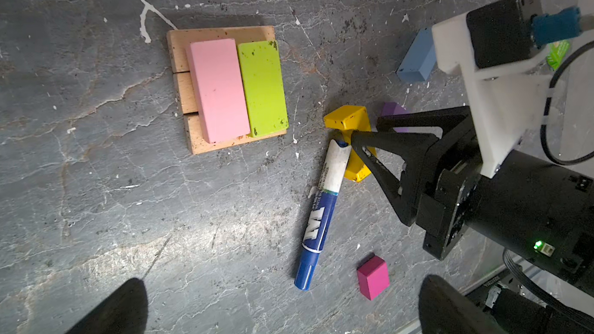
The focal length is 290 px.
(1) the pink block located at (211, 55) how wide
Give it in meters. Leave out the unit.
Solution: 0.031
(2) distance from camera to the pink block located at (211, 55) (meters)? Leave out the unit.
Solution: 0.182
(3) Out of the light-blue block located at (421, 57) and the lime-green block located at (260, 66), which is closer in?
Solution: lime-green block
